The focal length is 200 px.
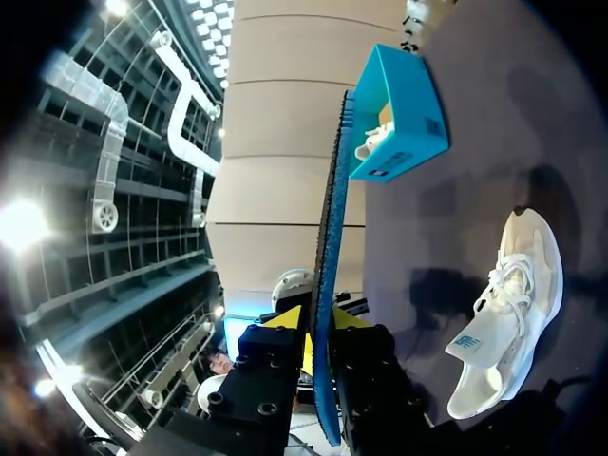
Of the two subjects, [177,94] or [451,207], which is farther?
[177,94]

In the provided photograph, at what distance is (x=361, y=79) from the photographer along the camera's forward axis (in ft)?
1.55

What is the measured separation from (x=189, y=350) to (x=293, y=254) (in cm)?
786.3

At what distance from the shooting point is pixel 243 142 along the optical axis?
1.73 metres

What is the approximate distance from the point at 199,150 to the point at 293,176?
583.7 cm

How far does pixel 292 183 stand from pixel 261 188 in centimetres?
27.4

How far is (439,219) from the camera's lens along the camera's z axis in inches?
15.41

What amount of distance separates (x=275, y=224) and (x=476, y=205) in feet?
4.82

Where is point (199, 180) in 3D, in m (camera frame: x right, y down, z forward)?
(-4.299, -1.955, 6.181)

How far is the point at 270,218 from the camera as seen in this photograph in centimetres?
161.6

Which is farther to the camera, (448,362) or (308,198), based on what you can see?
(308,198)

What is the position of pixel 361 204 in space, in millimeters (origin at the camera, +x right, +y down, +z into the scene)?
(390, -256, 1722)

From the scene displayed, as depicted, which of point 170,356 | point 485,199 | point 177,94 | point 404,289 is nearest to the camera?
point 485,199

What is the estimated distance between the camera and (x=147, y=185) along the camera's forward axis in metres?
4.12

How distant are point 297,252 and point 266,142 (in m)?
1.09

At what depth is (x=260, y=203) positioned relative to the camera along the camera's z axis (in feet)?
5.39

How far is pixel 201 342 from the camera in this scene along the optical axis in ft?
22.38

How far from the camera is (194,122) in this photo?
5.21m

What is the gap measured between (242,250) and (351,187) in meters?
1.11

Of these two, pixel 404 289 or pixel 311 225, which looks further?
pixel 311 225

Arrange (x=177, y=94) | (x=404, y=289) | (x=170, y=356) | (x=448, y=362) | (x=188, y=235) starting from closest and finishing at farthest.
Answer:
(x=448, y=362)
(x=404, y=289)
(x=177, y=94)
(x=170, y=356)
(x=188, y=235)

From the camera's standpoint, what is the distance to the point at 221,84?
5.00m

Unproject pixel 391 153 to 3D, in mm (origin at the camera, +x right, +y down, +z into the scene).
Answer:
(174, -187, 417)
